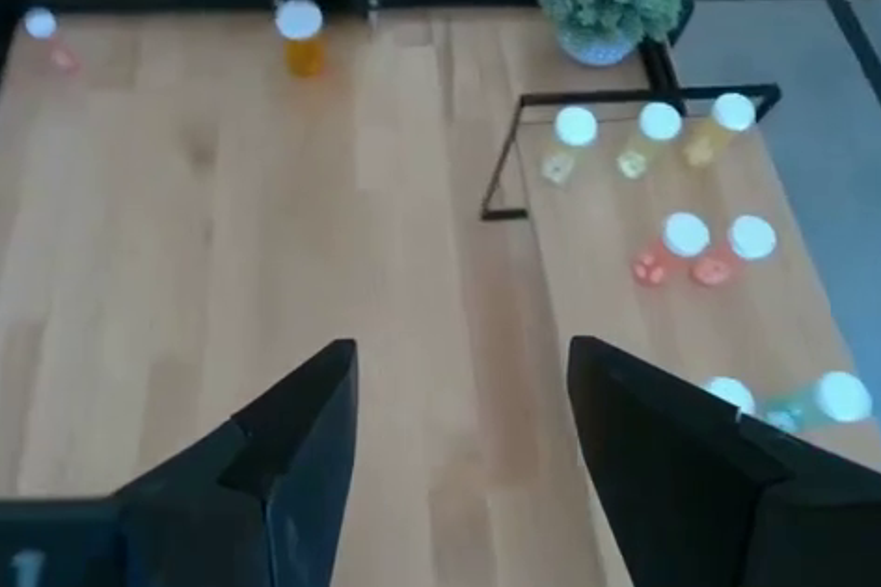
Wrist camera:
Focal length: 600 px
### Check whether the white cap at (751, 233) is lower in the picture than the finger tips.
No.

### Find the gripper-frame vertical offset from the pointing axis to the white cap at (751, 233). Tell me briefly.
The gripper should go 5.7 cm down.

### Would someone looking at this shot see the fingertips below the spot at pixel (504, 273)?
Yes.

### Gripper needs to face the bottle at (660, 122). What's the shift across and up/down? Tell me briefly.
Correction is 15.7 cm right and 0.2 cm up.

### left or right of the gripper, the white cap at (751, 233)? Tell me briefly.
From what I can see, right.

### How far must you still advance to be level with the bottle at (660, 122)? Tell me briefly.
31.0 cm forward.

